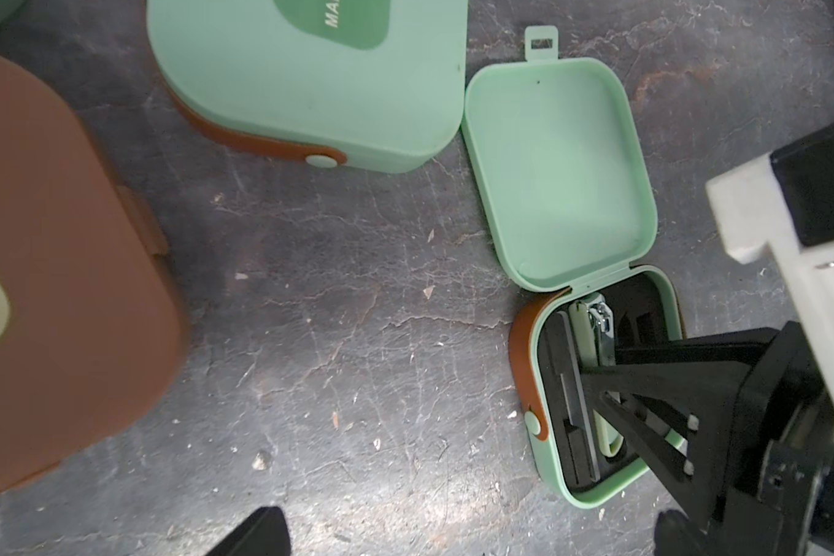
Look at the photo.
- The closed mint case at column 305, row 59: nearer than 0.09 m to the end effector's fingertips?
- nope
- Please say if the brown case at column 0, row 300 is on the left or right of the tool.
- left
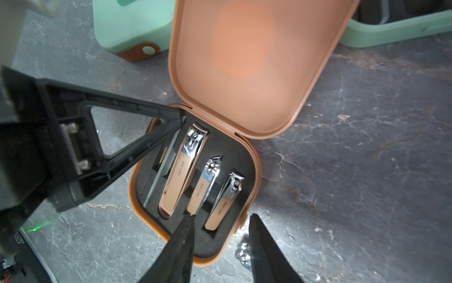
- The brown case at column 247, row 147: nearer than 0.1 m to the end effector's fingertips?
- yep
